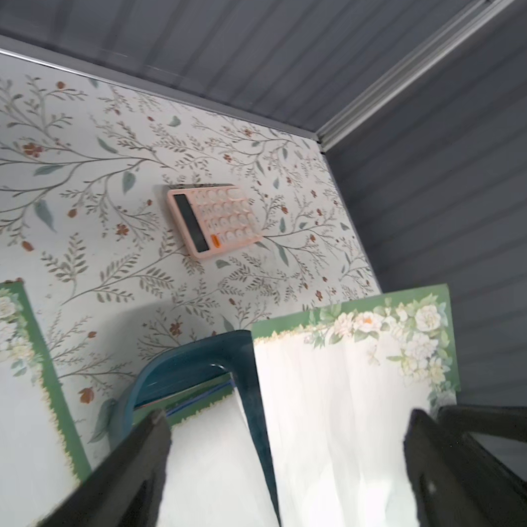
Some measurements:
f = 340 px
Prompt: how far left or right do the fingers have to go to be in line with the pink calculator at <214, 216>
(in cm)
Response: 9 centimeters to the left, roughly.

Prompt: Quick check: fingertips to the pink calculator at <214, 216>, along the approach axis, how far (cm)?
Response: The pink calculator at <214, 216>: 34 centimeters.

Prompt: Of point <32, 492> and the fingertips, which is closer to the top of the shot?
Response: The fingertips are closer to the top edge than point <32, 492>.

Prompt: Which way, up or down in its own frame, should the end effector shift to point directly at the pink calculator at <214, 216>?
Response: Go down.

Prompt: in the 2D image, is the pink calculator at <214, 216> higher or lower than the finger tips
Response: The pink calculator at <214, 216> is higher in the 2D image.

